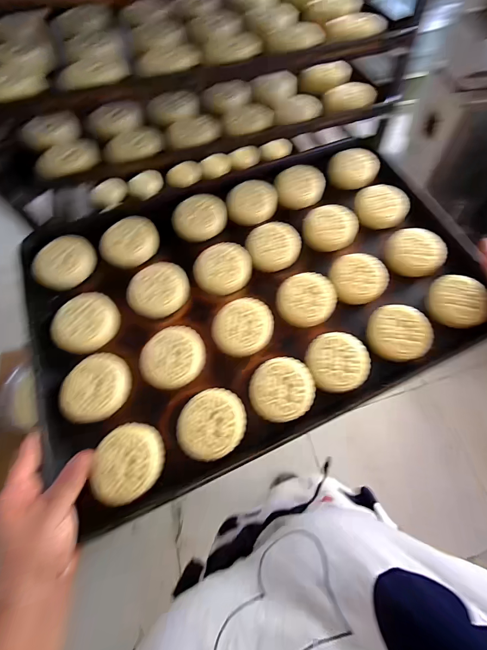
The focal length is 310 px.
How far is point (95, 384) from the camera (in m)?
0.362
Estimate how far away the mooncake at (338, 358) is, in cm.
38.4
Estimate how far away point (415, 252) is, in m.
0.450
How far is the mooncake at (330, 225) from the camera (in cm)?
48.7
